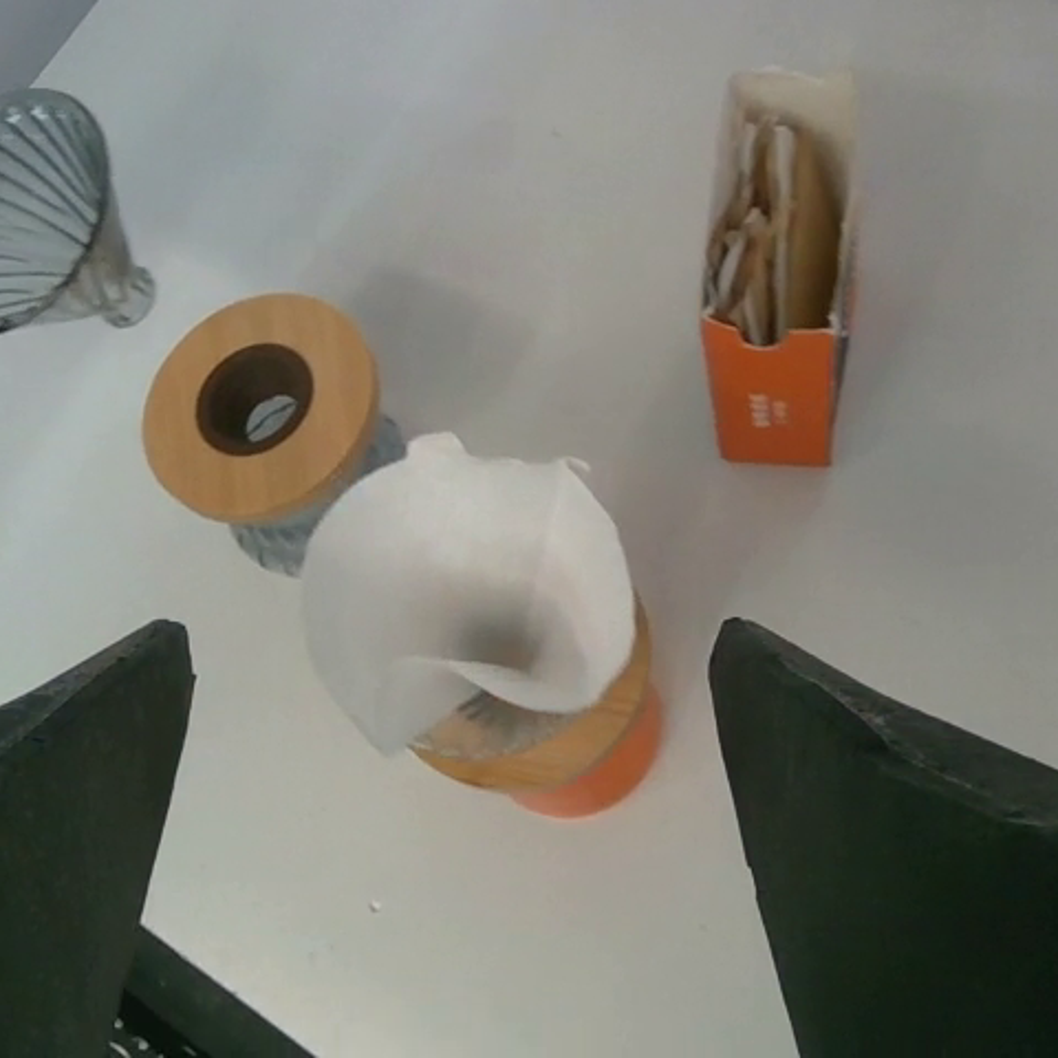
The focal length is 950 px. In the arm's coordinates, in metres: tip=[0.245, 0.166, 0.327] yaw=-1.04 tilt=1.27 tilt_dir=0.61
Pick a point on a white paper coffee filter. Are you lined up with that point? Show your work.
White paper coffee filter: pixel (470, 596)
Going straight down, the gripper lands at: (634, 809)
Error right in the image: about -0.030 m
Error up in the image: about 0.049 m
Image right, in the arm's axes = (cos(yaw), sin(yaw)) = (cos(-1.04), sin(-1.04)) = (0.506, -0.862)
Image up, in the arm's axes = (-sin(yaw), cos(yaw)) = (0.862, 0.506)
Move = error right * image right + error up * image up = -0.030 * (0.506, -0.862) + 0.049 * (0.862, 0.506) = (0.027, 0.051) m
Goal = tip + move = (0.245, 0.166) + (0.027, 0.051) = (0.272, 0.217) m
Length of the move = sqrt(0.027^2 + 0.051^2) = 0.058 m
Lined up (within 0.02 m)? 0.058 >= 0.02, so no
